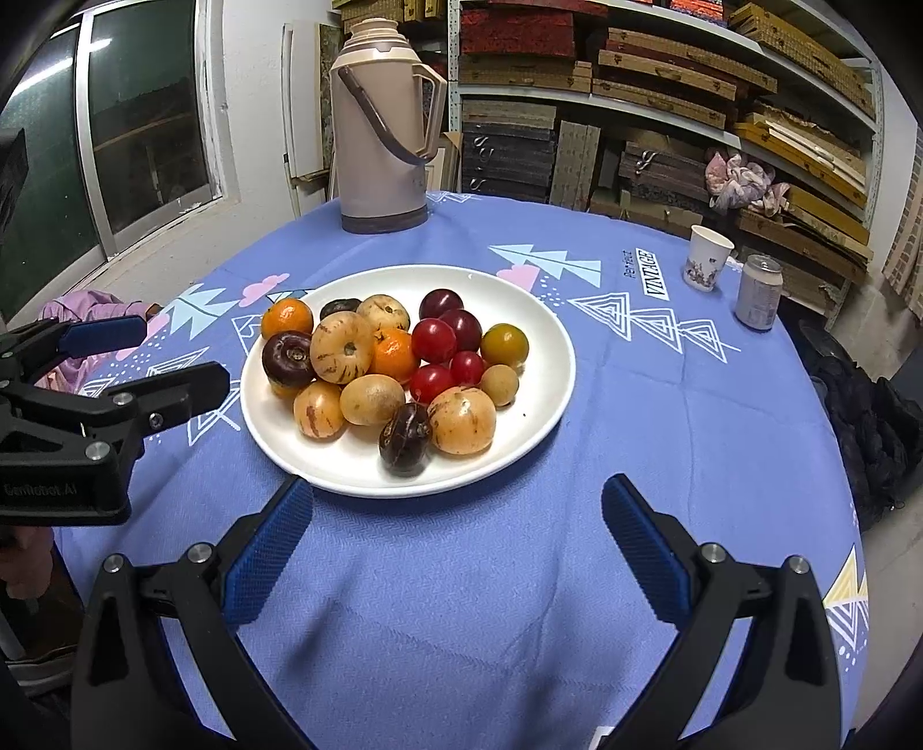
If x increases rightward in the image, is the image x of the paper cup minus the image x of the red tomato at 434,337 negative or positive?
positive
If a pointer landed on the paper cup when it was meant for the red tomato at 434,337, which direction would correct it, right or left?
left
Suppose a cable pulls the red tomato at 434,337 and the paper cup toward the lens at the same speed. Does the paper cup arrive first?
no
